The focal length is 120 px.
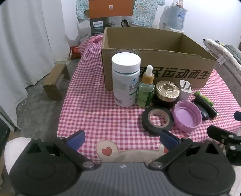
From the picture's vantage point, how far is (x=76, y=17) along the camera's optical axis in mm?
1401

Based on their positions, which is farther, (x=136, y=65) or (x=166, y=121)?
(x=166, y=121)

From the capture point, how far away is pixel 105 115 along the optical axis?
0.242 m

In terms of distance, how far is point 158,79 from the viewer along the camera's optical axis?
0.278 metres

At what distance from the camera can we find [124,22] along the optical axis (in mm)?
1067

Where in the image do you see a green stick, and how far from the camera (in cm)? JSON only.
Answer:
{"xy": [204, 98], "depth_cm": 26.0}

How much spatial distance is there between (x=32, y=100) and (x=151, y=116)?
113.7cm

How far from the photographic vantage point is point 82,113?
0.246 metres

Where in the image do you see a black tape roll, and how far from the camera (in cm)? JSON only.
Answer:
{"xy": [157, 120], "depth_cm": 22.8}

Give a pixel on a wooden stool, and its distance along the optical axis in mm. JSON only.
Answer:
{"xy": [55, 82], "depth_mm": 801}

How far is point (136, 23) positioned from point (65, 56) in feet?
3.977

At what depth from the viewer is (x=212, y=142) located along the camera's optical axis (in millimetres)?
66

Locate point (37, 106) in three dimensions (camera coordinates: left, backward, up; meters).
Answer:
(0.743, -0.847, -0.066)

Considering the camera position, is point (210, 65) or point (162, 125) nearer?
point (162, 125)

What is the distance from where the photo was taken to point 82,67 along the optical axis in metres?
0.365

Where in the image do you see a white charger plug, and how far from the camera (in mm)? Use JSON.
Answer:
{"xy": [185, 89], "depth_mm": 233}

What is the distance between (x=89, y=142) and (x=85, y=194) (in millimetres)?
172

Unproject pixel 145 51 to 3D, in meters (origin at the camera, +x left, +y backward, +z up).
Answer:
(-0.049, -0.219, 0.094)

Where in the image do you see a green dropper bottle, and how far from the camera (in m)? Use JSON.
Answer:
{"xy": [145, 90], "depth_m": 0.224}

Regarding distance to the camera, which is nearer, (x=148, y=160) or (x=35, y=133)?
(x=148, y=160)

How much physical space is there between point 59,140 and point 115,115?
0.551 ft

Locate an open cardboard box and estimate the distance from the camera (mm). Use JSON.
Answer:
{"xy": [180, 75], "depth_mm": 269}

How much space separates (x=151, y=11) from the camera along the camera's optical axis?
142.4cm
